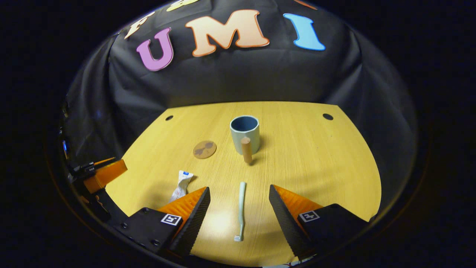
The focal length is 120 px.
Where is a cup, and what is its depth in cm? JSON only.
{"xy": [245, 123], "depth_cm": 35.0}
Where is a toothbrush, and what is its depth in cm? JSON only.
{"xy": [242, 185], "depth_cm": 26.4}
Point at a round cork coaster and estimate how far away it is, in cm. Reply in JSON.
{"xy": [205, 148], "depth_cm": 38.9}
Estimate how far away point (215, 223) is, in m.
0.199
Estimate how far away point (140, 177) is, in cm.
31.0
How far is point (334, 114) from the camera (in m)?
0.417
